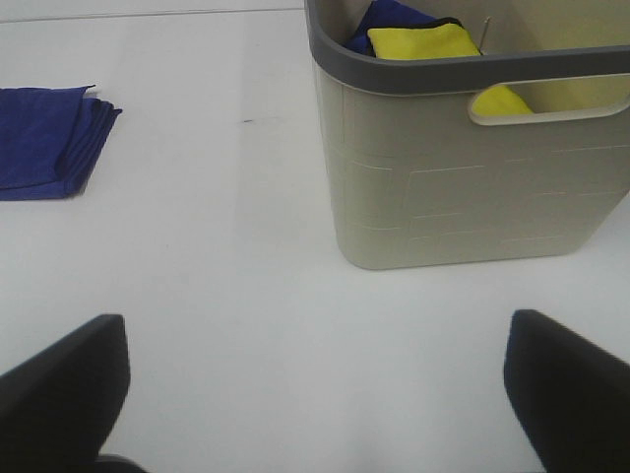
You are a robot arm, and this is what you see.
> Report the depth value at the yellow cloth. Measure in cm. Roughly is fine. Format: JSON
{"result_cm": 49}
